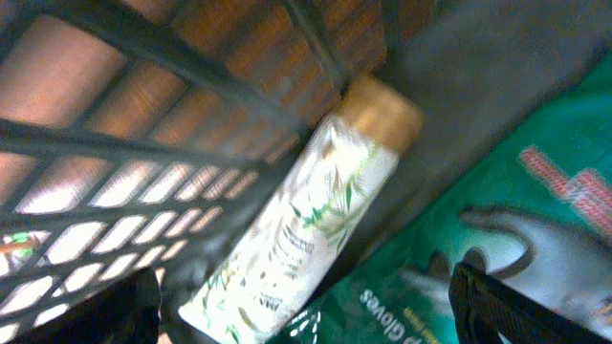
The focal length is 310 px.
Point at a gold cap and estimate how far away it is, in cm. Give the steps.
Location: (381, 111)
Endpoints: (347, 93), (417, 134)
Span in the image = sqrt((417 - 347)**2 + (134 - 93)**2) = 81 px
Physical span ~ 4.4 cm
Distance from the camera = focal length * physical span / span in the image = 310 * 4.4 / 81 = 16.8 cm
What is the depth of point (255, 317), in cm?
20.0
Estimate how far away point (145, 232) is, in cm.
16.5
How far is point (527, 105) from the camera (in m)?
0.186
